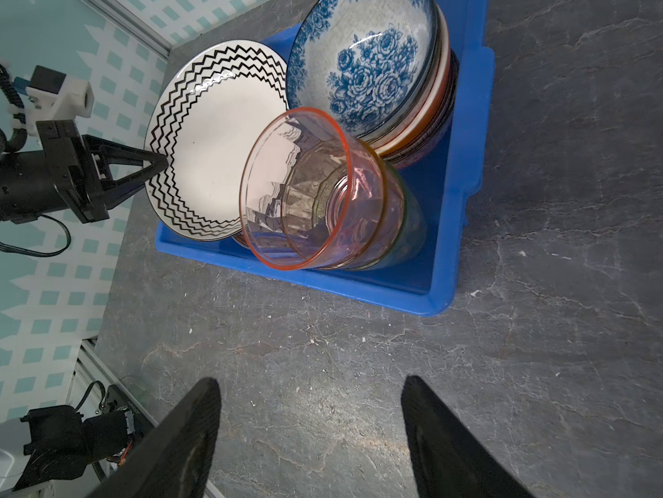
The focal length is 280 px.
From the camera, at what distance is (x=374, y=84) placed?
237 millimetres

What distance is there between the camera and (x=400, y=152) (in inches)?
8.62

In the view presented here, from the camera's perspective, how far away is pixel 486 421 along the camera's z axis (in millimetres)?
238

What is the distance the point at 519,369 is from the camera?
233 mm

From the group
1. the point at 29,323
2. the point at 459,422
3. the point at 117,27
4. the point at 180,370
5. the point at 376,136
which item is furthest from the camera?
the point at 117,27

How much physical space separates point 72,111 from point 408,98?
1.148 feet

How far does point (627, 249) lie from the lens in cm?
21.3

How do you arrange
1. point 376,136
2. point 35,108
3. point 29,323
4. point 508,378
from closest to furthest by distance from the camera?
point 376,136 < point 508,378 < point 35,108 < point 29,323

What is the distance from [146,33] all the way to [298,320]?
30.84 inches

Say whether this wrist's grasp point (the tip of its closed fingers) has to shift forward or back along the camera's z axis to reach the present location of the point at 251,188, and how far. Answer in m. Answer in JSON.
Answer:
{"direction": "forward", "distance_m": 0.078}

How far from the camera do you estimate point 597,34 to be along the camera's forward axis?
0.238m

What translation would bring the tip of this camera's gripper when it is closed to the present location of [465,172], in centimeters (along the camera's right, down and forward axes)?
(9.1, -9.2, 8.3)

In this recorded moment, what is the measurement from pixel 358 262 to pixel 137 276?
0.581 m

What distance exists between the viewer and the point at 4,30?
1.531 ft

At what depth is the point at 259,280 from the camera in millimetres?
382

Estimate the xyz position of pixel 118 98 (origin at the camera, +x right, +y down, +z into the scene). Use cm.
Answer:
(-52.8, -34.9, 63.7)

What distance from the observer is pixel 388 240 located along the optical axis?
0.179 m

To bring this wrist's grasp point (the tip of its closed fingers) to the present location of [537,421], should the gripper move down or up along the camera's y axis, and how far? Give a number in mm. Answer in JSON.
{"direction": "down", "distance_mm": 72}

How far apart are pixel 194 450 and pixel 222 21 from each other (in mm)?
760

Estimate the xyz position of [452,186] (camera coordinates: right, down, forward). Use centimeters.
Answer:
(7.6, -3.8, 18.1)

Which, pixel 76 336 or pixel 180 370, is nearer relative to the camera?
pixel 180 370

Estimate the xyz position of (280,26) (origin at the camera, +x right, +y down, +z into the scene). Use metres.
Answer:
(-0.086, -0.347, 0.446)

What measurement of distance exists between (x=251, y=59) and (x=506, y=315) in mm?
336

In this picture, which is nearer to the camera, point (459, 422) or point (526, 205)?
point (459, 422)

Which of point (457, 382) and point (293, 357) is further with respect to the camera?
point (293, 357)

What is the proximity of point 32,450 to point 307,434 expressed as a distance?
0.373 metres

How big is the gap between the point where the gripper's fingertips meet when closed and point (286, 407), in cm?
27.2
